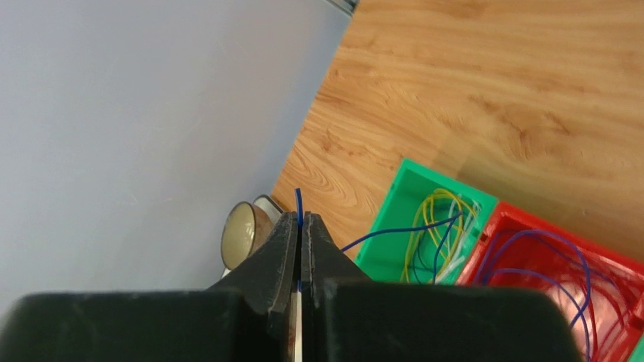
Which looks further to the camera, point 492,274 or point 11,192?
point 11,192

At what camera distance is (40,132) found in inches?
23.73

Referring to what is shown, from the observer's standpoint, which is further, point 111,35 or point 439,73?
point 111,35

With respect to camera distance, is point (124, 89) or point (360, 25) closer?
point (124, 89)

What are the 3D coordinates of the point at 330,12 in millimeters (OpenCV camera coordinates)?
(15, -337, 764)

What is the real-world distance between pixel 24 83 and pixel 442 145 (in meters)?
0.629

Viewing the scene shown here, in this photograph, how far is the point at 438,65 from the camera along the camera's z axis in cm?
53.2

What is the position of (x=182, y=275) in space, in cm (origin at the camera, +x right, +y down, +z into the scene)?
(-31.2, 21.0, 84.3)

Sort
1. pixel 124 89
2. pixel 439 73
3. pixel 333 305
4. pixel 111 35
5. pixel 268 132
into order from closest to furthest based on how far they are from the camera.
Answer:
pixel 333 305, pixel 439 73, pixel 111 35, pixel 124 89, pixel 268 132

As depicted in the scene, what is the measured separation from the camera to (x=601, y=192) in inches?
13.82

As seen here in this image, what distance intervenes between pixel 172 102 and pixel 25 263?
402 millimetres

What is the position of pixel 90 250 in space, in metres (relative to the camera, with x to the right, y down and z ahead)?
(-0.453, 0.135, 0.722)

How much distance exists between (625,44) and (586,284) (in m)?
0.222

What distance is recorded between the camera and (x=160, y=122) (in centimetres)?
69.0

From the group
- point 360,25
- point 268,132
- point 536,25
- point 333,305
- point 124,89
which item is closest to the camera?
point 333,305

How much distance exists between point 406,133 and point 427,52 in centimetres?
12.1

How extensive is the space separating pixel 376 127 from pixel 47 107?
0.532 m

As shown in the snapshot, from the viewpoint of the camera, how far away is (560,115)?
39.4 cm

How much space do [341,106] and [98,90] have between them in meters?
0.415

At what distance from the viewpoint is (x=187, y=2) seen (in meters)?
0.633

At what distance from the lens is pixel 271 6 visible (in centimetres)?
70.5

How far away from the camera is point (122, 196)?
0.710m

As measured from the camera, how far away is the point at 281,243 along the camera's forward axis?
4.17 inches
